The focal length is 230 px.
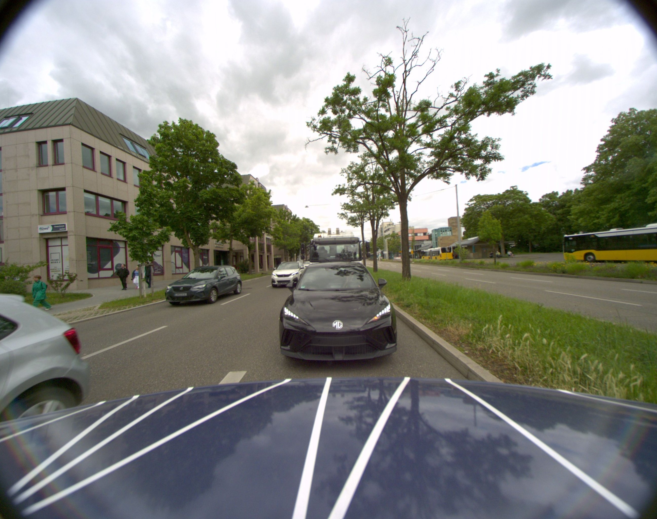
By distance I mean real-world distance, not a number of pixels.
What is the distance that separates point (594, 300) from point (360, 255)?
7.94 m

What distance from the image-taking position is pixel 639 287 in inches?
413

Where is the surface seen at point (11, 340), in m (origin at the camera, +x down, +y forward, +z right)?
(0.65, 1.85, -2.53)

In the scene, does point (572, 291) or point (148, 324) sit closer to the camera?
point (148, 324)

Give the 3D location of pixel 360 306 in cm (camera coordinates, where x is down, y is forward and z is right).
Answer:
(73, 358, 50)

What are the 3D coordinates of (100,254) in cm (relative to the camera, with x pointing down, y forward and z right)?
(-36, 1727, -1694)

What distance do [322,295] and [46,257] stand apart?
21.9 metres

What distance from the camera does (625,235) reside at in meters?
19.0

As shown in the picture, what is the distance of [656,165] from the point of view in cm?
1798

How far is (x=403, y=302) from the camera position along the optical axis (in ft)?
24.0

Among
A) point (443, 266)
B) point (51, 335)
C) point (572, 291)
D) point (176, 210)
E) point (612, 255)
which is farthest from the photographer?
point (443, 266)

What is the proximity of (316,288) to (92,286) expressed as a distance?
65.8ft

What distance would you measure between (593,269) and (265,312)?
62.3 ft

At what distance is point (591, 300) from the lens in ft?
25.5

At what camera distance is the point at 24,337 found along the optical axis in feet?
6.38

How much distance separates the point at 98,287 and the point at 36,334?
20697mm

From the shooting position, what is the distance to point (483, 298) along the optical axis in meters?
6.89

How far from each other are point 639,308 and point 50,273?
29.5 meters

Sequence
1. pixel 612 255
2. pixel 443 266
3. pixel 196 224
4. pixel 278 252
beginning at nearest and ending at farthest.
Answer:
pixel 196 224
pixel 612 255
pixel 443 266
pixel 278 252

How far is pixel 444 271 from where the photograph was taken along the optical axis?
914 inches

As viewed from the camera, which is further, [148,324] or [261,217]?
[261,217]

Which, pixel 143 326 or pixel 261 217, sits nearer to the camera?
pixel 143 326

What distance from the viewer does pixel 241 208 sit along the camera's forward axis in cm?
2257
